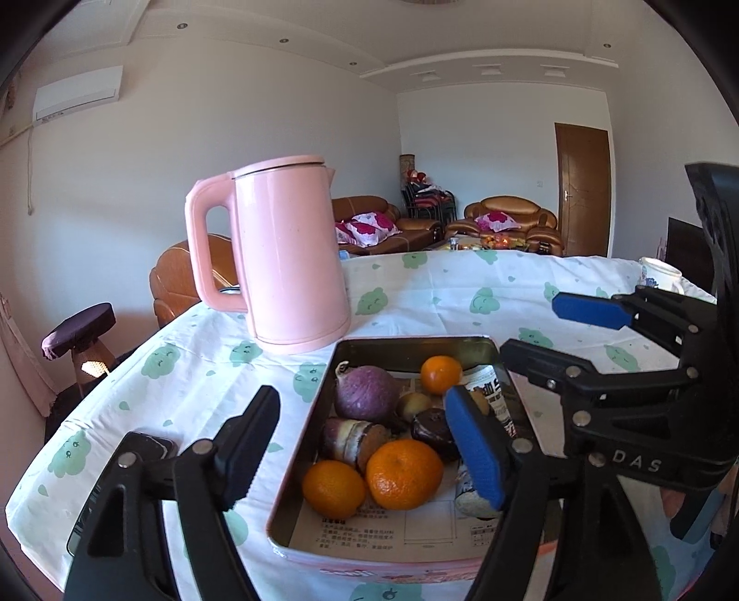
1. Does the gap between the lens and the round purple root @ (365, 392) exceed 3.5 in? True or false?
True.
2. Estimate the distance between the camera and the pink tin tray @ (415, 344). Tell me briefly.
I'd estimate 10.2 in.
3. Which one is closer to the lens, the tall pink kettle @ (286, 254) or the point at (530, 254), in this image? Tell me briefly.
the tall pink kettle @ (286, 254)
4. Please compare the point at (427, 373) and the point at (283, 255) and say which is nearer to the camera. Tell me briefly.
The point at (427, 373) is in front.
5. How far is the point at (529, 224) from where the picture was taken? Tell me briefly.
120.4 in or so.
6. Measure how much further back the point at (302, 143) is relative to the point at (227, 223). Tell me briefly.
The gap is 17.0 in.
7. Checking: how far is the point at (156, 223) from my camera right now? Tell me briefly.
Its depth is about 67.4 in.
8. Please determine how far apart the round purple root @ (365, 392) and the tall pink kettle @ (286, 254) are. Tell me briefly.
Best guess: 7.2 in.
